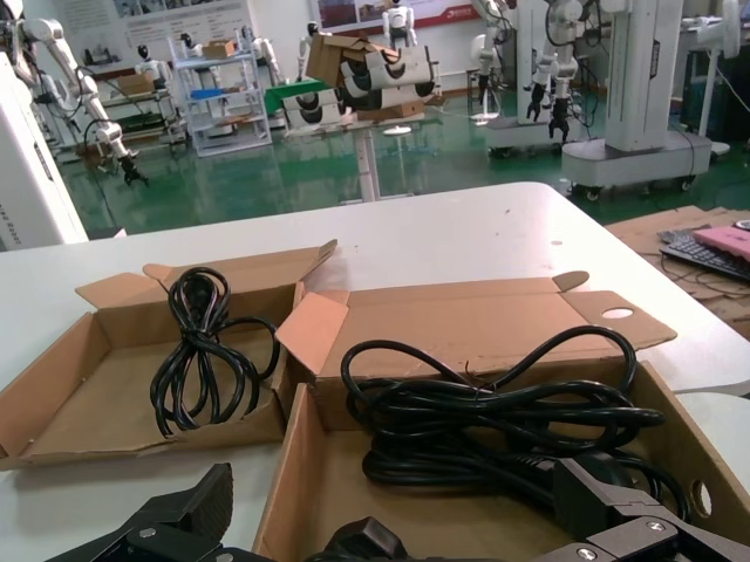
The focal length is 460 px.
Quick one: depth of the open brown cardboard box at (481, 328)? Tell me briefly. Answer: 42.9 cm.
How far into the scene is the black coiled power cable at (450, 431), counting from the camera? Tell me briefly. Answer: It's 32.6 cm away.
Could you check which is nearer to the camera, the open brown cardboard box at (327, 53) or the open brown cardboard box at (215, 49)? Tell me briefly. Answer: the open brown cardboard box at (327, 53)
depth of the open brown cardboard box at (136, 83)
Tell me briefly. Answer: The camera is 502.6 cm from the open brown cardboard box at (136, 83).
